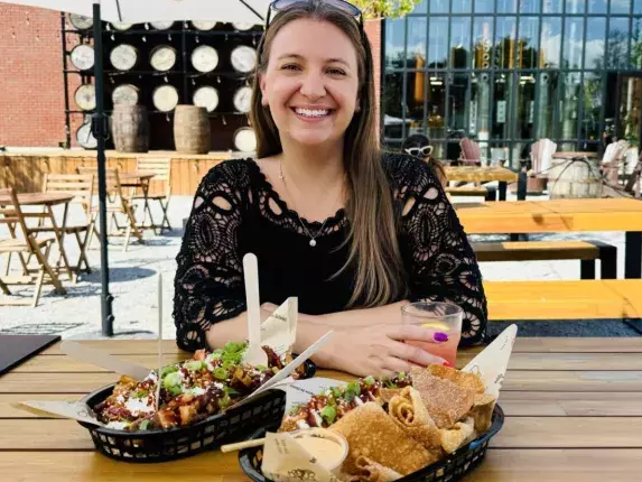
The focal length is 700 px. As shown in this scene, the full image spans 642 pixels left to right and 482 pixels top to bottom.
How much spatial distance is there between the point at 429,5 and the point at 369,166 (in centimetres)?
1422

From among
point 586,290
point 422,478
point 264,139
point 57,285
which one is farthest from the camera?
point 57,285

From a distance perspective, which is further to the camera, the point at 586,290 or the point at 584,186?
the point at 584,186

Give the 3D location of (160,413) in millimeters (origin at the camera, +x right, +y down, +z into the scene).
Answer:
(-236, 254, 1053)

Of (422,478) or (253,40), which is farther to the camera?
(253,40)

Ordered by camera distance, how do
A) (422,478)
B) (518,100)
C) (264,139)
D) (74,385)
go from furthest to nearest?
(518,100) → (264,139) → (74,385) → (422,478)

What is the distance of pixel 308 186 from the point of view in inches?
74.5

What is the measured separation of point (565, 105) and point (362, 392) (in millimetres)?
15316

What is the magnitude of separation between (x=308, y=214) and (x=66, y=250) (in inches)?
248

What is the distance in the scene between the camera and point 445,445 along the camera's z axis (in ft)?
3.02

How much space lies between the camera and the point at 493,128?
49.9 feet

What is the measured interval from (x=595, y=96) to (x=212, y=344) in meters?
15.2

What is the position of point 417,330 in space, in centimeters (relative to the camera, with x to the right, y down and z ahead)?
(18, 16, 128)

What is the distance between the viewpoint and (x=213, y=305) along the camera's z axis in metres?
1.59

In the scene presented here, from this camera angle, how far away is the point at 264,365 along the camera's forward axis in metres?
1.20

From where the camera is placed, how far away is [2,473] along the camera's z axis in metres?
1.04

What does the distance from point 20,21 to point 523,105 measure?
35.8 feet

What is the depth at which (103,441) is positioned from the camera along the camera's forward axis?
1062 millimetres

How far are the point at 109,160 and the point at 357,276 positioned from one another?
36.4 ft

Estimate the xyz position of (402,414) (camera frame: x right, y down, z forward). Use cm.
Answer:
(11, 23, 95)

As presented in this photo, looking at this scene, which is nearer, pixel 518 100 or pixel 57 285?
pixel 57 285

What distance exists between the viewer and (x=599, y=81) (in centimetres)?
1488

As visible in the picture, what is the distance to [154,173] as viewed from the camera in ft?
26.7
